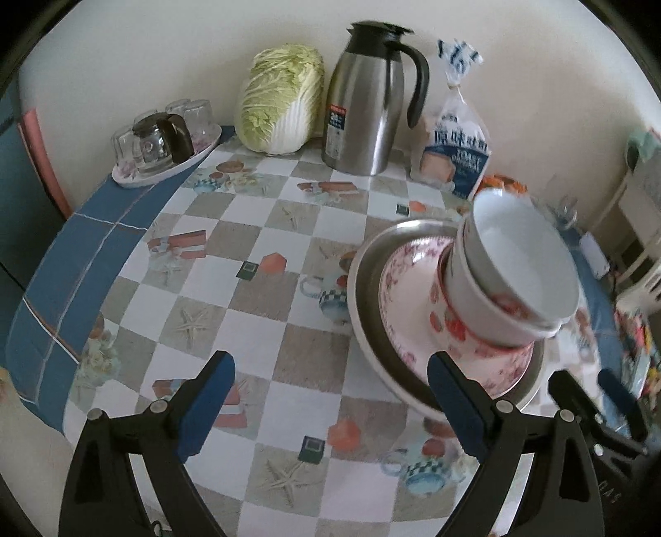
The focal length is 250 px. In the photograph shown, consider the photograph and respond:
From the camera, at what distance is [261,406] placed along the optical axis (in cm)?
20.7

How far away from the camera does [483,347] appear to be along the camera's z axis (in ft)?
0.51

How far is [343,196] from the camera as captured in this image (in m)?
0.37

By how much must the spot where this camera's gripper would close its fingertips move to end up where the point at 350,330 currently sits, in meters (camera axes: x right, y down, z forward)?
(0.022, 0.014, 0.127)

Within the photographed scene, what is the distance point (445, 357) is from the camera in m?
0.10

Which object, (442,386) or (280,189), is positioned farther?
(280,189)

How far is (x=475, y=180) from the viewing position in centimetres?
37.4

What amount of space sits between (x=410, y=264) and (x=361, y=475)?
217 mm

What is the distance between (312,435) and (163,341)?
18.0cm

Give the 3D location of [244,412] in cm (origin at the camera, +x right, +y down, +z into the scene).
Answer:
(-7.8, 11.8, 20.1)

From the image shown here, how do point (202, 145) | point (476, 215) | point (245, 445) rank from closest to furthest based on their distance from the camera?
point (476, 215) → point (245, 445) → point (202, 145)

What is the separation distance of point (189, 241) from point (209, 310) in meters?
0.11

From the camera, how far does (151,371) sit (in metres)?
0.21

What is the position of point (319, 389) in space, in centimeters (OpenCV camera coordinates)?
(-1.0, 9.9, 22.1)

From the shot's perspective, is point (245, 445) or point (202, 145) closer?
point (245, 445)

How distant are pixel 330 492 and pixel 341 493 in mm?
10

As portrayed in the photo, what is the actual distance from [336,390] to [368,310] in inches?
3.26

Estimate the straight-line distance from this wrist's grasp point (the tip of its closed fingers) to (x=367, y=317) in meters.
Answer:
0.08

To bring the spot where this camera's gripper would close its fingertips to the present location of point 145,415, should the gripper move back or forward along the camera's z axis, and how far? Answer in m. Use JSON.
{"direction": "back", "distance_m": 0.073}

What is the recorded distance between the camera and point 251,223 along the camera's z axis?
32.6cm

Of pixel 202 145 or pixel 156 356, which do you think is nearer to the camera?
pixel 156 356

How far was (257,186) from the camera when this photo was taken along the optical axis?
0.37 m

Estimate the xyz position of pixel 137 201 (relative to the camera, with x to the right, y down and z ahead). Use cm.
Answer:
(-34.4, -14.8, 34.1)

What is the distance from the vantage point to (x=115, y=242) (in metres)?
0.29

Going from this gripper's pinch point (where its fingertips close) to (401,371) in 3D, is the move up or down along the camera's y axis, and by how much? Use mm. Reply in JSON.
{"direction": "down", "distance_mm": 31}

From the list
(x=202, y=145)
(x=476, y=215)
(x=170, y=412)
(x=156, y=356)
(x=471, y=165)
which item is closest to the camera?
(x=170, y=412)

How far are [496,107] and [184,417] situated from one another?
653 millimetres
